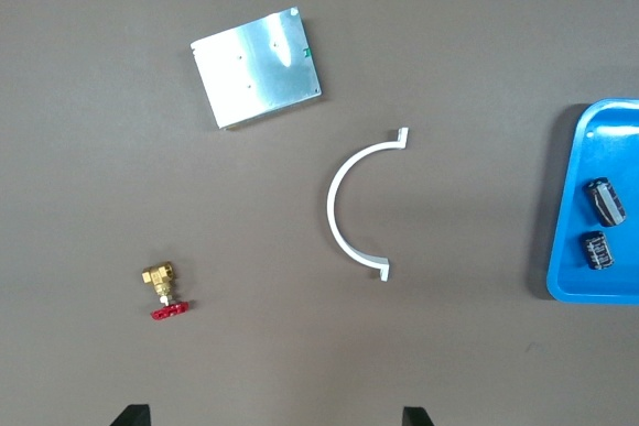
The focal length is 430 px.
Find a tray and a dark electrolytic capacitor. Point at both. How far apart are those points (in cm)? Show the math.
Tray: pixel (612, 148), depth ≈ 55.6 cm
Dark electrolytic capacitor: pixel (604, 198), depth ≈ 54.0 cm
Difference across the image ≈ 7.3 cm
Depth difference = 55.6 − 54.0 = 1.6 cm
Straight-line distance = √(difference across the image² + depth difference²) = √(7.3² + 1.6²) = 7.5 cm
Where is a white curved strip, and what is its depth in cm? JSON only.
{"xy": [371, 261], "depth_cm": 57.3}
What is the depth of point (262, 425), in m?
0.668
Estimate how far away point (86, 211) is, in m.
0.579
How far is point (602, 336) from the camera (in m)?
0.630
